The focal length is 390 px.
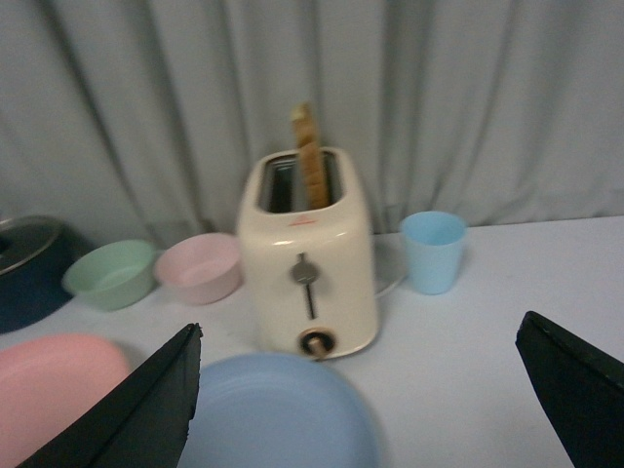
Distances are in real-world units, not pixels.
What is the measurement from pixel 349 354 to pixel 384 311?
76 millimetres

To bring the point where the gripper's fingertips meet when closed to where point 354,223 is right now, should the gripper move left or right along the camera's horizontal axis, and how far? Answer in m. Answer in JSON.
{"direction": "right", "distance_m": 0.029}

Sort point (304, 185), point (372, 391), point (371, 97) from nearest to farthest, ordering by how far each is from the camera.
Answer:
1. point (372, 391)
2. point (304, 185)
3. point (371, 97)

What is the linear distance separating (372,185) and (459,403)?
0.919ft

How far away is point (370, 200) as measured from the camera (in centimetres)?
53.8

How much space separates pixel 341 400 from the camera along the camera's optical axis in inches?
13.96

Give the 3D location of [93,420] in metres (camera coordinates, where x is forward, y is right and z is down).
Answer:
(0.071, -0.040, 0.034)

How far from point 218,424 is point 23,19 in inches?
18.60

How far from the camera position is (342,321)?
0.375 metres

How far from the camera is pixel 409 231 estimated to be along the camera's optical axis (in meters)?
0.477

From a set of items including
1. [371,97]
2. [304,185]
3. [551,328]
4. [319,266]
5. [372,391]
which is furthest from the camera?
[371,97]

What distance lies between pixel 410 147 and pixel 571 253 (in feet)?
0.845

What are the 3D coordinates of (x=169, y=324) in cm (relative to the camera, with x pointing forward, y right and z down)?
(49.0, -18.1, 10.8)

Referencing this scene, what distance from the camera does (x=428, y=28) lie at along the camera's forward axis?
0.412 meters

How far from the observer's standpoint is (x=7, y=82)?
0.453 m

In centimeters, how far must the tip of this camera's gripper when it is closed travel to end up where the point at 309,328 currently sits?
28.2

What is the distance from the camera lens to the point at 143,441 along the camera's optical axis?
77 millimetres

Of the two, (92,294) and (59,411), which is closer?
(59,411)

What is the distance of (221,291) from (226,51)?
11.32 inches

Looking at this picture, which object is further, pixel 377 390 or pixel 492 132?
pixel 492 132

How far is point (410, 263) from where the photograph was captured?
18.28 inches

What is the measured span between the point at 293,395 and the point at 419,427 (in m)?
0.120

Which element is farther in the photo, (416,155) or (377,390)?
(416,155)

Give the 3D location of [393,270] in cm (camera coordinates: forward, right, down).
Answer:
(52.0, 10.8, 4.3)

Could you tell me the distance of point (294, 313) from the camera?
1.201 ft

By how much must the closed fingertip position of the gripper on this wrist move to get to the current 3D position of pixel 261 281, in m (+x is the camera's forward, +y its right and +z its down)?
(0.253, -0.054, 0.016)

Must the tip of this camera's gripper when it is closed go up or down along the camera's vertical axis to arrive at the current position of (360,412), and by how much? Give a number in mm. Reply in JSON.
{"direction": "down", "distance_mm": 129}
